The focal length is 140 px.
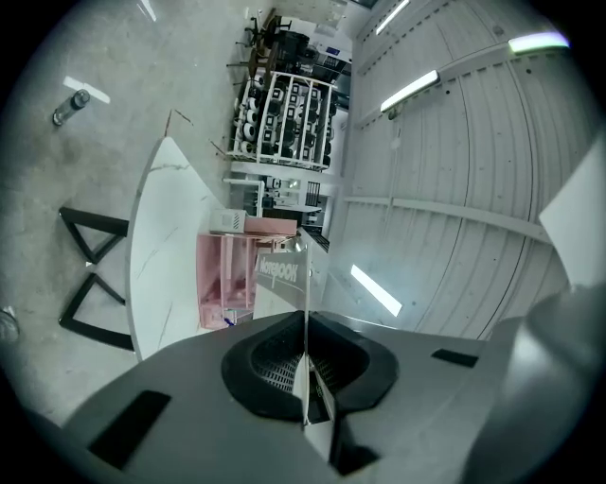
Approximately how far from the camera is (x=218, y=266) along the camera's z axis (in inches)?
21.11

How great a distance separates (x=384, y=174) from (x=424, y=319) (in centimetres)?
243.9

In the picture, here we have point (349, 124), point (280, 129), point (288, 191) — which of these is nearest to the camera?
point (280, 129)

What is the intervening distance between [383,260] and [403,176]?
1444mm

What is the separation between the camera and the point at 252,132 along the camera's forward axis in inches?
88.79

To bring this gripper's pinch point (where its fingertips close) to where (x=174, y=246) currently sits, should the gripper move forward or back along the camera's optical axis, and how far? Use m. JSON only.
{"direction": "forward", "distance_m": 0.147}

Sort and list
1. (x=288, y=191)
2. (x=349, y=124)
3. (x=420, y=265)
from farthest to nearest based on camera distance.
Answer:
(x=288, y=191)
(x=349, y=124)
(x=420, y=265)

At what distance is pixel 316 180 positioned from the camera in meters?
3.161

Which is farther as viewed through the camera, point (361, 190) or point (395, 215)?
point (361, 190)

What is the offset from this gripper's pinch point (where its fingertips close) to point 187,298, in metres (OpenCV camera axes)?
(-0.326, 0.105, 0.201)

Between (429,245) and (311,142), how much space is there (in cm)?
283.9

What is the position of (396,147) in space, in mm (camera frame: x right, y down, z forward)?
(1364, -1370, 1670)

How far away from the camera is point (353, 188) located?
3.307 meters

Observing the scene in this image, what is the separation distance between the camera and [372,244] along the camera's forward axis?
2.595m

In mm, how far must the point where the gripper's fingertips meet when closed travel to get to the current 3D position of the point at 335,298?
3972

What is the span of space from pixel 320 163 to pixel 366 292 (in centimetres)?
274.4

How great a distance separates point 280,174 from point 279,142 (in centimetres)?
68.4

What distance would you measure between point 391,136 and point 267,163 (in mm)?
2499

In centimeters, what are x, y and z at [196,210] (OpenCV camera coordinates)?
(-30.3, -8.6, 34.5)

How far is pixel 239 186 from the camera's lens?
292.9 cm

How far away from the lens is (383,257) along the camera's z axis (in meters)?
2.281

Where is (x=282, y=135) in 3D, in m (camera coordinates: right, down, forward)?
(-0.405, -2.038, 2.388)

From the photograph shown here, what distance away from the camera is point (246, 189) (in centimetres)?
306.9

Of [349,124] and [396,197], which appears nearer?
[396,197]

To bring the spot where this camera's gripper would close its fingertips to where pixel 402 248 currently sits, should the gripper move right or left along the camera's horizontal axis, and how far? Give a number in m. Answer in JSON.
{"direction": "right", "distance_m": 1.499}

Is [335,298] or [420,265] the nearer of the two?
[420,265]

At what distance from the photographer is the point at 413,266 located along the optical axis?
1704 mm
